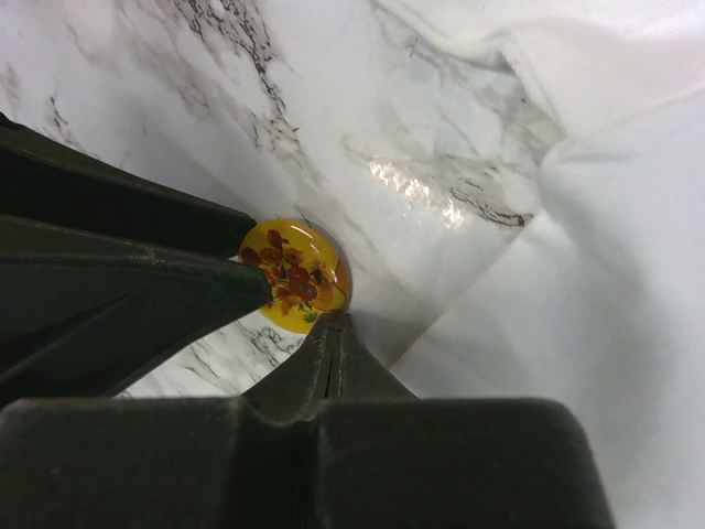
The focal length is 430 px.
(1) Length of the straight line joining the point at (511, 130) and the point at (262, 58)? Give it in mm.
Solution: Close to 81 mm.
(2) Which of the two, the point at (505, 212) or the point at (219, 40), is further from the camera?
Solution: The point at (219, 40) is the farther one.
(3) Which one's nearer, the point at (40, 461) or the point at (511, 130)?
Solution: The point at (40, 461) is nearer.
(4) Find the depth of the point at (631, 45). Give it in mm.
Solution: The camera is 88 mm from the point at (631, 45).
